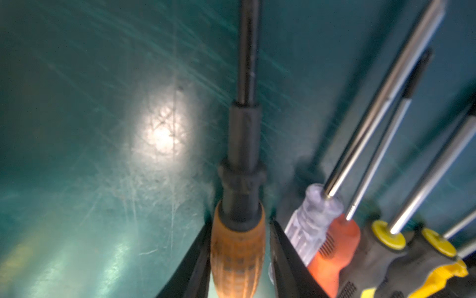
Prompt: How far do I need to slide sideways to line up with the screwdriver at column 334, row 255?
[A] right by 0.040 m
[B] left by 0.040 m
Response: [A]

